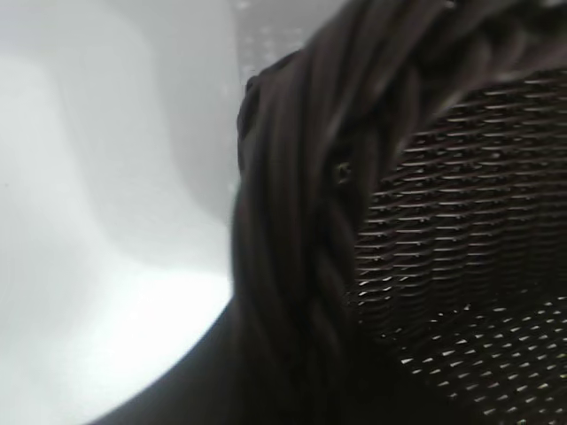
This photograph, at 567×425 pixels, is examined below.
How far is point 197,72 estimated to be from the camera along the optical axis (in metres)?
0.18

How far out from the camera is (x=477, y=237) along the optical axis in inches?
9.30

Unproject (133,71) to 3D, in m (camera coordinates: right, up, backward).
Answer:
(-0.059, 0.050, -0.175)

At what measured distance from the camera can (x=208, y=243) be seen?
0.21 metres

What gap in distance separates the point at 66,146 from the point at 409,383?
15.7 cm

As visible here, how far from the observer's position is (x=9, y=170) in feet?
0.57

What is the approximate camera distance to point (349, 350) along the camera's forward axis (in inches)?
3.35

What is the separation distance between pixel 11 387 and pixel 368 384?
0.663 feet

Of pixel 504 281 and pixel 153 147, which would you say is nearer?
pixel 153 147

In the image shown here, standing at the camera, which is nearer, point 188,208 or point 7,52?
point 7,52

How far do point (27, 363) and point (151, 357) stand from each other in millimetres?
54

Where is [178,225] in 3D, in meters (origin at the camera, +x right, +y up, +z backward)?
(-0.050, -0.011, -0.206)

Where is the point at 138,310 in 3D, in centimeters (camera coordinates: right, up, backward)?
(-7.0, -5.1, -21.5)

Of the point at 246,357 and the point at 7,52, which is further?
the point at 7,52

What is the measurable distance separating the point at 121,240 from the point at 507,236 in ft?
0.63

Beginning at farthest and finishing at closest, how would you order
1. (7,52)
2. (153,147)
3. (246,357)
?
(153,147)
(7,52)
(246,357)

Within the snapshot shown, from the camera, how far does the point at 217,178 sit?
0.667 ft

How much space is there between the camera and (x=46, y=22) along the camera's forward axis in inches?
6.31

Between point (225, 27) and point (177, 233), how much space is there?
0.297 ft

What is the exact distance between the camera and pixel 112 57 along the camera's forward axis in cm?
17.1

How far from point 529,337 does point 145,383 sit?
0.20 m

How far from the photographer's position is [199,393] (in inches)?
2.62

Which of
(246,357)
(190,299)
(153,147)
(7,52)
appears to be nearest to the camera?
(246,357)
